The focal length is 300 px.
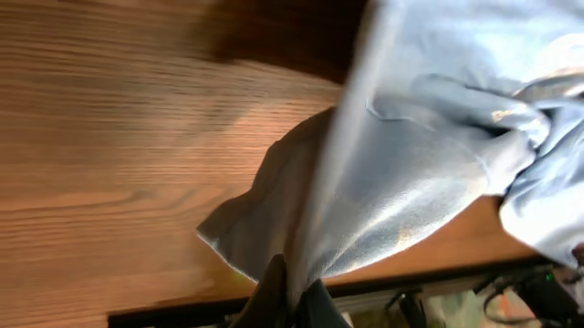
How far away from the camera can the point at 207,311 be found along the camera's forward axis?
1.168ft

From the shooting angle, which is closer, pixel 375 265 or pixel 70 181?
pixel 70 181

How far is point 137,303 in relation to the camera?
33.2 cm

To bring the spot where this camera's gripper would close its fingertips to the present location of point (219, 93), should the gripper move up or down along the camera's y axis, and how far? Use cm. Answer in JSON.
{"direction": "up", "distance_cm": 7.8}

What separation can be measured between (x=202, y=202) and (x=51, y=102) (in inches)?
4.73

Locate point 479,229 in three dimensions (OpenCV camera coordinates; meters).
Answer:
(0.250, 0.086, 0.394)

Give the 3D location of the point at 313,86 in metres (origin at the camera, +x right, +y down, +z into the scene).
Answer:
(0.014, -0.051, 0.193)

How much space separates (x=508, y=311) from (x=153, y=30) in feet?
2.10

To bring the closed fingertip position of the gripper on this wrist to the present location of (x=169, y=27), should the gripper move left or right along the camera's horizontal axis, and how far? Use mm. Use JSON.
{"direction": "left", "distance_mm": 63}

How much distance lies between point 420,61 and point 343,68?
5.4 centimetres

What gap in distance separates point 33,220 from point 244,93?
18.8 cm

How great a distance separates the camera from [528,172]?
12.36 inches

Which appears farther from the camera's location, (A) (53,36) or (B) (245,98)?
(B) (245,98)

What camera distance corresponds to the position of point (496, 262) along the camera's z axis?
492mm

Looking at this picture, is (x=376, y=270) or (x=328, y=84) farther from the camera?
(x=376, y=270)

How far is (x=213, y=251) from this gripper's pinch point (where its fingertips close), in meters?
0.22

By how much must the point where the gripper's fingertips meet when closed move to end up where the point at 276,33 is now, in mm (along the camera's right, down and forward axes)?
(-8, -108, 71)

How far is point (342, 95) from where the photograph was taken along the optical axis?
0.20 metres

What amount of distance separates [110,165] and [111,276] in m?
0.15

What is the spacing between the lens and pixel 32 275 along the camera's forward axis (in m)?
0.26

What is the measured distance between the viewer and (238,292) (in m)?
0.37

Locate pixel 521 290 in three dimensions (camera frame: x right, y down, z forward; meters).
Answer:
(0.384, 0.211, 0.492)

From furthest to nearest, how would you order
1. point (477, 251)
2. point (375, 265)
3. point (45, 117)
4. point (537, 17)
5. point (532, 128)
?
point (477, 251)
point (375, 265)
point (532, 128)
point (537, 17)
point (45, 117)

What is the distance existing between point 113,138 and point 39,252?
0.470 feet

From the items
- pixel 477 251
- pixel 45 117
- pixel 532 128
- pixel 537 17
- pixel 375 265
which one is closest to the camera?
pixel 45 117

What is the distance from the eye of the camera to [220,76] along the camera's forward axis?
0.17 m

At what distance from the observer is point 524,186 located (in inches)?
13.06
